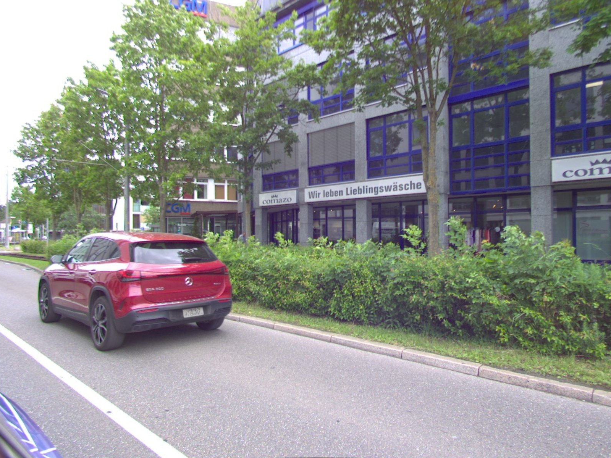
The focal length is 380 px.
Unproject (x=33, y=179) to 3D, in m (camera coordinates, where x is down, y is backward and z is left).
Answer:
(-4.50, -36.87, 25.59)

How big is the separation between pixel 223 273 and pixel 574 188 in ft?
49.2

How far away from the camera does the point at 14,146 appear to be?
117 ft

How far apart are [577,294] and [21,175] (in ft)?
139

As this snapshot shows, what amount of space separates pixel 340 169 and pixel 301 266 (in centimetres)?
1250

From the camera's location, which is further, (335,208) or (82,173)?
(82,173)

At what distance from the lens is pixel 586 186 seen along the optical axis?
13.7 meters

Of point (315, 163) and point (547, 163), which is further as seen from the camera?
point (315, 163)

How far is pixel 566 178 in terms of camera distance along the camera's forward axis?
1210 cm

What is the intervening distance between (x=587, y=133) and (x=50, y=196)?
41.7 metres

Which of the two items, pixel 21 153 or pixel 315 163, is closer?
pixel 315 163

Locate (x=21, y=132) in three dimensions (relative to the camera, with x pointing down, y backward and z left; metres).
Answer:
(-9.01, -37.62, 27.26)

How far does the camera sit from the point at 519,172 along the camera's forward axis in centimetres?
1374

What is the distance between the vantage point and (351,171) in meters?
18.3

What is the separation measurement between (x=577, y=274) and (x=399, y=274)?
7.06 feet

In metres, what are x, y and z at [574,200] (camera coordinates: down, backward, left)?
(-1.08, -14.26, -10.32)

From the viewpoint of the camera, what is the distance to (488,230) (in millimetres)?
16061

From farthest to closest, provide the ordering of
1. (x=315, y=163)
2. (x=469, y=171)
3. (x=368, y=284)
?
1. (x=315, y=163)
2. (x=469, y=171)
3. (x=368, y=284)

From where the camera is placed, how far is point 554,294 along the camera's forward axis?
167 inches

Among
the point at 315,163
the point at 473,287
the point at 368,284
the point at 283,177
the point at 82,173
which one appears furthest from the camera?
the point at 82,173

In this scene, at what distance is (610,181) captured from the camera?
44.6 ft

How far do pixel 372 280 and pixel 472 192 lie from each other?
35.7ft

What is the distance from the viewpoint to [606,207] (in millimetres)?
13593
